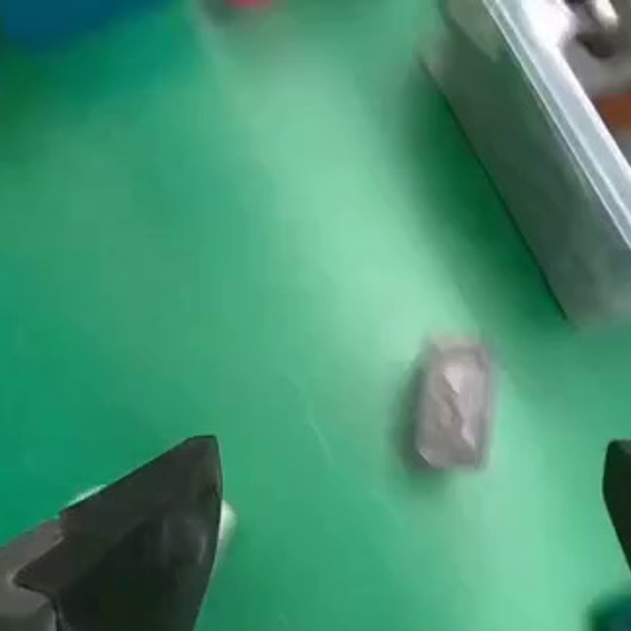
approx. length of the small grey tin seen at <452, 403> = 5.8 cm
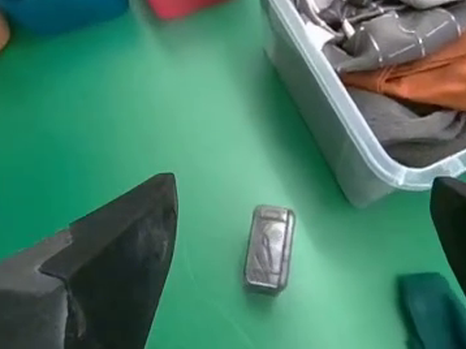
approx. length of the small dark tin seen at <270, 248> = 6.0 cm
